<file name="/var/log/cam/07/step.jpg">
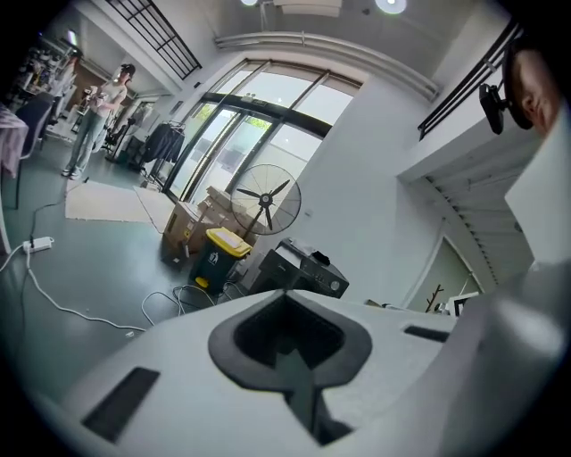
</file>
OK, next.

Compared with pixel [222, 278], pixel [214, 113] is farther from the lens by 1.22m.
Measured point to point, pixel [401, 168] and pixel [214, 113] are 3.87m apart.
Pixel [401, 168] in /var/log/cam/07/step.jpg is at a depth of 1.55m.
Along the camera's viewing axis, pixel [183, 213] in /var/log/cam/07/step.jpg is 1.30m out.
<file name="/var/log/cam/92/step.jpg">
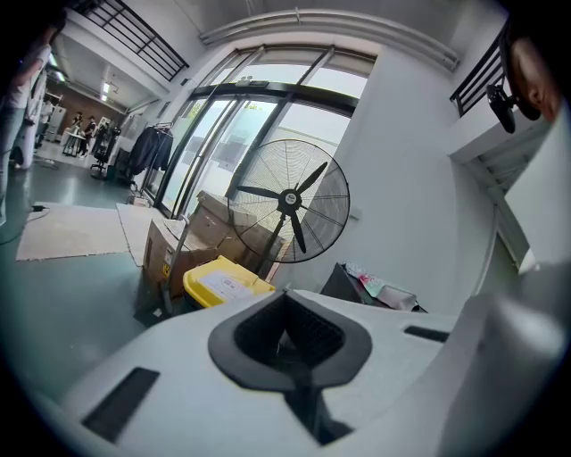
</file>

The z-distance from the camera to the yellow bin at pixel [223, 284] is 0.54m.
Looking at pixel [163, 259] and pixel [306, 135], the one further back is pixel [306, 135].
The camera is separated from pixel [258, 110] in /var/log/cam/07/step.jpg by 2.18m.
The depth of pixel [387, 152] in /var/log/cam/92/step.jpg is 0.96m.
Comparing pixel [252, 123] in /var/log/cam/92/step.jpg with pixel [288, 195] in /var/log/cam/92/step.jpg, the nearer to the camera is pixel [288, 195] in /var/log/cam/92/step.jpg.
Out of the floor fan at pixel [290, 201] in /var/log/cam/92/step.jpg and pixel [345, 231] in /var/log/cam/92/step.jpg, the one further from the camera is pixel [345, 231] in /var/log/cam/92/step.jpg.
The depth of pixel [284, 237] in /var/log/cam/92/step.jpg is 0.93m.
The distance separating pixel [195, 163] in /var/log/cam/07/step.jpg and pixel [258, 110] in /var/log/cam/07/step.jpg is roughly 1.68m.
